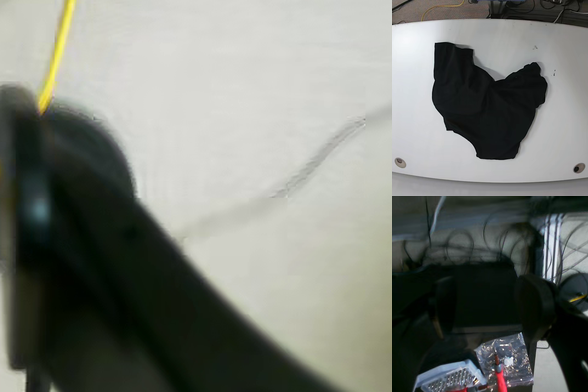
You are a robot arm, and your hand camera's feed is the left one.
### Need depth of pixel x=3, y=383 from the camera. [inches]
Close to 35.2 inches.

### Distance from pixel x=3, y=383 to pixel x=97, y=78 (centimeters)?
They're about 45.2 centimeters apart.

